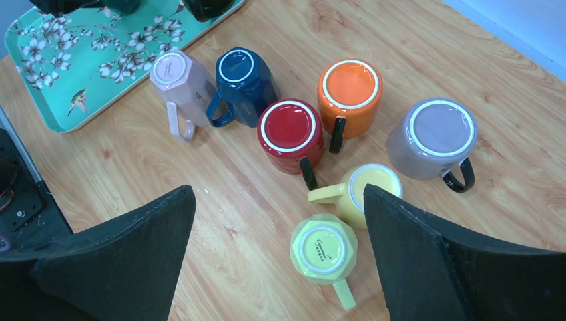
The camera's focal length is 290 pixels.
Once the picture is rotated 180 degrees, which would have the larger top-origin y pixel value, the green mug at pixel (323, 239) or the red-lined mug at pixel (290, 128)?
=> The red-lined mug.
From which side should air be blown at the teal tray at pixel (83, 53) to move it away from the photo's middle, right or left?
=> Right.
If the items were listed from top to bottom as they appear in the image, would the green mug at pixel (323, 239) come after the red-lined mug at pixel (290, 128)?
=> Yes.
